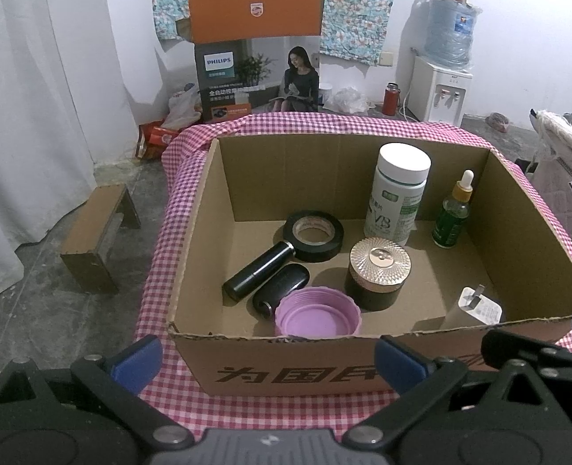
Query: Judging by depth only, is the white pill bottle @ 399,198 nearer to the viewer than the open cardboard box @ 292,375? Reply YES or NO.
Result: NO
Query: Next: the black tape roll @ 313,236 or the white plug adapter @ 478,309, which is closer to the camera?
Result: It's the white plug adapter.
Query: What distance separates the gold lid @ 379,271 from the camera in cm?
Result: Estimated at 28.9 cm.
